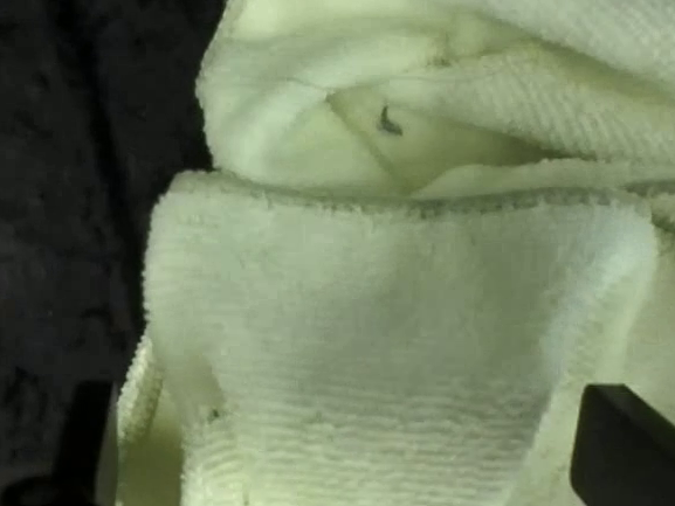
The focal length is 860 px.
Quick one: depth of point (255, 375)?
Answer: It's about 0.162 metres away.
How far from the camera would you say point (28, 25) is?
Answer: 0.215 metres or so.
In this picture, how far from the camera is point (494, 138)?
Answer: Close to 0.206 metres.
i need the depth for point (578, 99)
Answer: About 0.197 metres.
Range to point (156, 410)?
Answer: Estimated at 0.207 metres.
